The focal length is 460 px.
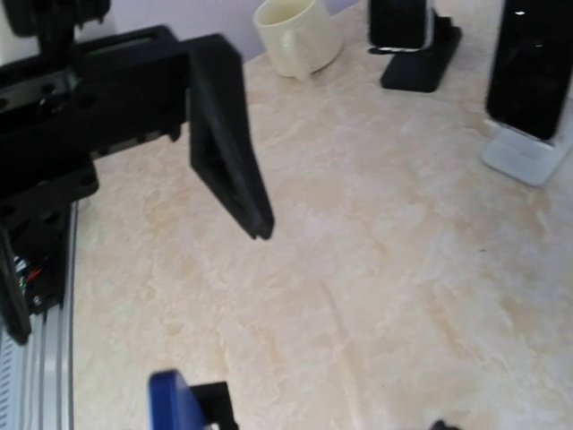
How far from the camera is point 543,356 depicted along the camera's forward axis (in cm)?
29.3

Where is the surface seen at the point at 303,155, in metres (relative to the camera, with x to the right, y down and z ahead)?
(0.025, -0.067, 0.510)

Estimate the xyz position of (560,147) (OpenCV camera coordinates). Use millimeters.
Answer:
(254, -62, 376)

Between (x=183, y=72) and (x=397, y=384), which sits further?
(x=397, y=384)

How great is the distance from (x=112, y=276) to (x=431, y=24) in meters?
0.458

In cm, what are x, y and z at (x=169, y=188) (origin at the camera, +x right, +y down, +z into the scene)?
(-14.5, -3.4, 57.8)

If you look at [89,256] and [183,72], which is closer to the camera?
[183,72]

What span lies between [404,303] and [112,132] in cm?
26.6

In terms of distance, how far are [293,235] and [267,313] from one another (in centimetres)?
8.5

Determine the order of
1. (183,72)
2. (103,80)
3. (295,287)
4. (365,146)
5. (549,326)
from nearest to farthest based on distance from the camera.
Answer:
1. (103,80)
2. (183,72)
3. (549,326)
4. (295,287)
5. (365,146)

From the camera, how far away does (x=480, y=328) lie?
12.80 inches

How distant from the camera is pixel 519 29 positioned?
0.319 metres

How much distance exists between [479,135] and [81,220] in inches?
20.87

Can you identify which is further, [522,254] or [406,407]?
[522,254]

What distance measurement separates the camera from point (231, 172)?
17.6 cm

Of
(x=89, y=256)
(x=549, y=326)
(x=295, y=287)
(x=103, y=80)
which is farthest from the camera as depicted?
(x=89, y=256)

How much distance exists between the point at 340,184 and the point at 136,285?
255 millimetres

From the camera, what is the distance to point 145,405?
40.7cm

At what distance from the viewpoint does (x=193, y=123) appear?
8.00 inches

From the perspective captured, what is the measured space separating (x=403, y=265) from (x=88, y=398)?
346 mm

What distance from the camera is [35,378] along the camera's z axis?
485mm

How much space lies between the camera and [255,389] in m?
0.373

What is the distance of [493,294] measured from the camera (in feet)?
1.101
